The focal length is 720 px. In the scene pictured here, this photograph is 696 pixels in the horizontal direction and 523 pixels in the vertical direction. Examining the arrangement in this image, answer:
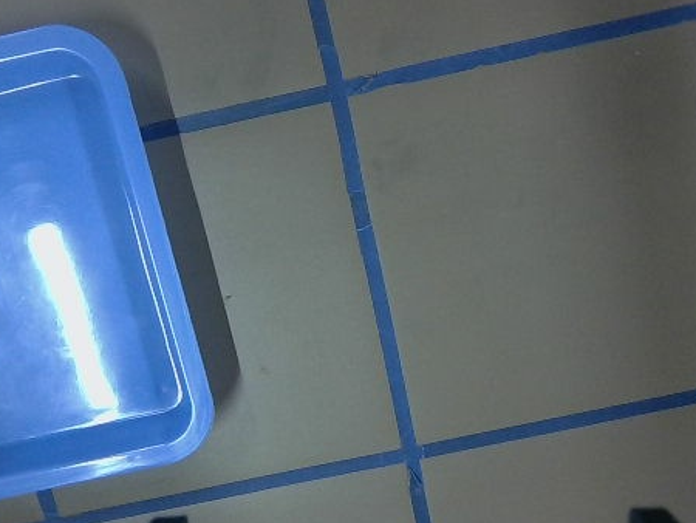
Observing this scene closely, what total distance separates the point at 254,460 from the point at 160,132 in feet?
0.726

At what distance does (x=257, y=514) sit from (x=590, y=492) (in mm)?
226

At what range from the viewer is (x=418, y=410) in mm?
473

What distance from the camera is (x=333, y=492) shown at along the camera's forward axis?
1.590 feet

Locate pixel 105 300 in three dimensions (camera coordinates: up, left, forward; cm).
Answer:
(-2.5, 15.3, 45.6)

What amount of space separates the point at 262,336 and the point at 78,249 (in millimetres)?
127

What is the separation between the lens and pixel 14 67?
0.408m

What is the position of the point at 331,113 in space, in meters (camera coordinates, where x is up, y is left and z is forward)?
(0.089, 0.010, 0.435)

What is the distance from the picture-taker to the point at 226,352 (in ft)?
1.523

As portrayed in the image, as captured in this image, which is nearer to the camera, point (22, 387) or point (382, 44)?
point (382, 44)

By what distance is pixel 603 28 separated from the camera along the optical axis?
0.426m

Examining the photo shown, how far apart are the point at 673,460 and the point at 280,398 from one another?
0.267m

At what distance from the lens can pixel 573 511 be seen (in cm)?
48.9

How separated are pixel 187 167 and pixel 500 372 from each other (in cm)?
23.7

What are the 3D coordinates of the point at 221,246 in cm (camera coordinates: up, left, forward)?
(0.9, 7.9, 45.0)

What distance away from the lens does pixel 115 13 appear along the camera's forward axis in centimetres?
42.3

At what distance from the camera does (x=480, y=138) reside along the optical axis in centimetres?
43.8

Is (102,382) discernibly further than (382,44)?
Yes

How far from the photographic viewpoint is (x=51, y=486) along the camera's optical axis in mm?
450

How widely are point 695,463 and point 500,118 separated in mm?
268

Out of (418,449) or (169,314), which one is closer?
(169,314)
